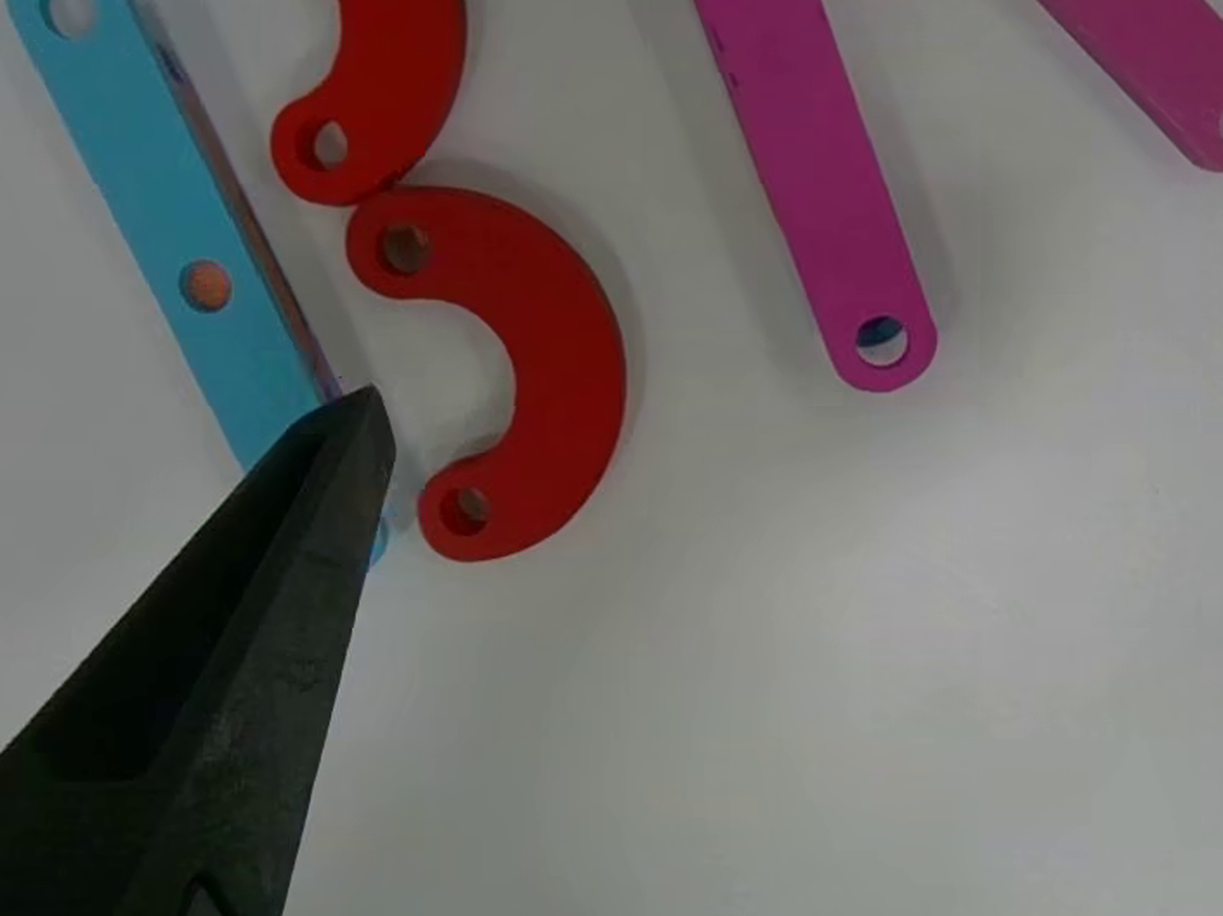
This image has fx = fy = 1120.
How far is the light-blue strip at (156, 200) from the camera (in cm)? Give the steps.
Physical size ≈ 2.3 cm
Endpoints: (114, 223), (228, 164)
Size in pixels = √((228 - 114)² + (223 - 164)²) = 128 px
Distance = focal length × physical size / size in pixels = 1120 × 2.3 / 128 = 20.1 cm
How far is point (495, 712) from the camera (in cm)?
23.4
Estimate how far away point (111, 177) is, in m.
0.196
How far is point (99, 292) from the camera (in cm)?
21.4
